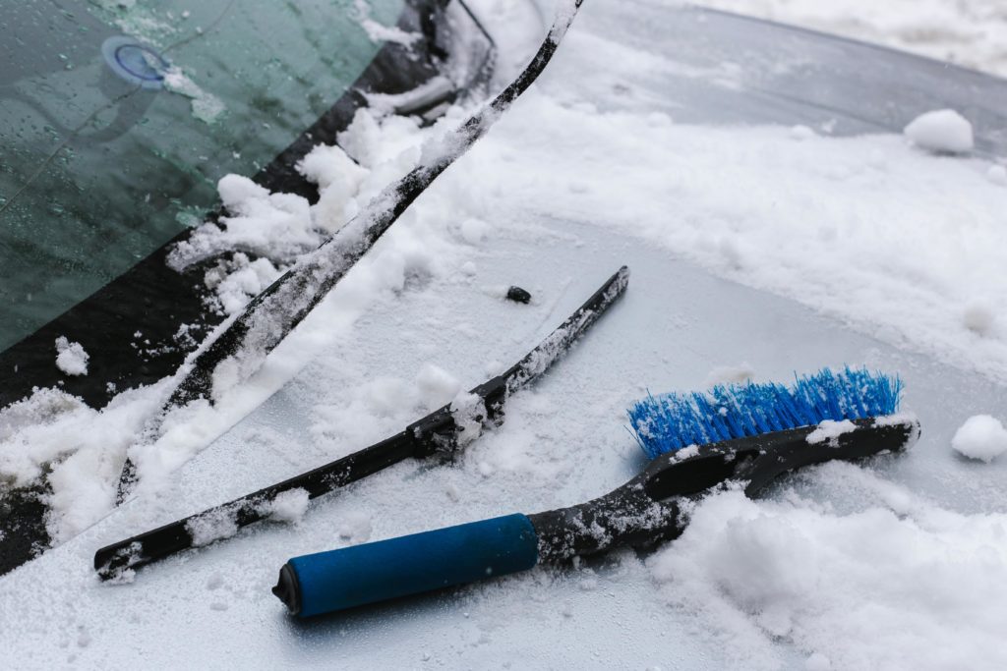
1. How much is the distance from the blue foam handle at (414, 564) to the windshield wiper blade at (373, 456)?
0.109 meters
2. How much is the distance from the snow clump at (940, 132) to point (209, 20)?
0.741 meters
3. How much is the distance from the snow brush at (640, 504) to point (648, 381)?
0.154 meters
4. How much is the distance from point (181, 350) to point (382, 152)?
0.301 meters
